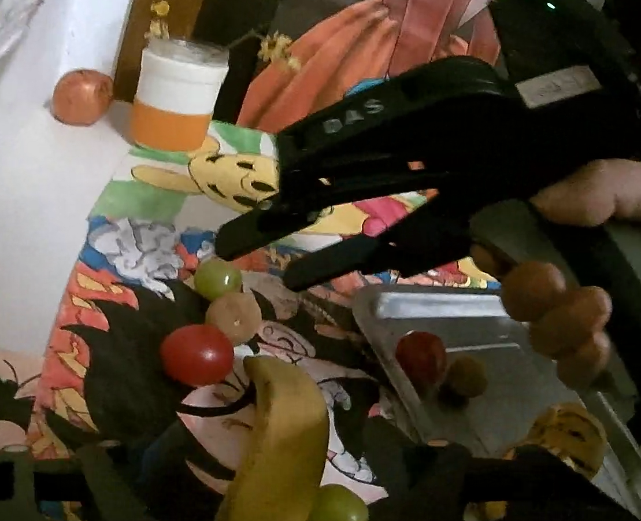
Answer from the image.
Q: Is the orange ball at 81,96 farther from the camera than the tan round fruit at 233,315, or is it the other way around?
A: The orange ball.
Q: Check whether the distance from the camera to the small banana at 277,455 is below 21 cm. Reply YES or NO.
A: YES.
Q: Let me know the depth of the red fruit at 419,355. No need to be exact.
A: Approximately 23 cm.
Q: Which has the larger distance to the camera, the green grape at 218,279 or the steel tray at 489,323?
A: The steel tray.
Q: The surface at 610,231 — depth? No need to be exact.
A: Approximately 13 cm.
Q: Would the brown fruit at 466,377 be more than 60 cm from the camera in this shot? Reply YES or NO.
A: NO.
Q: Which of these two is further from the camera: the red cherry tomato at 196,355, the surface at 141,283?
A: The surface at 141,283.
